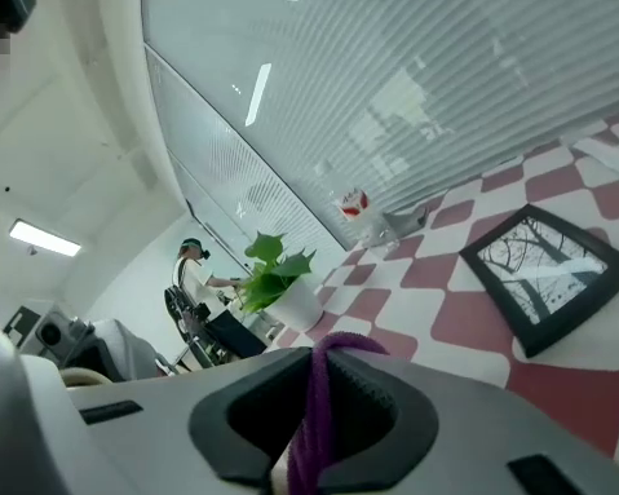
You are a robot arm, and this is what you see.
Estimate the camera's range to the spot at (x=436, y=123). 33.1 centimeters
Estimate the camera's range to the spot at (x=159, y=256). 298.0 centimeters
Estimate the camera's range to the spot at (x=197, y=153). 125.4 centimeters
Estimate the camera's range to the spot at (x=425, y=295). 22.4 centimeters
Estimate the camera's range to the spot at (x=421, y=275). 25.8 centimeters
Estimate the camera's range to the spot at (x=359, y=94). 39.4 centimeters
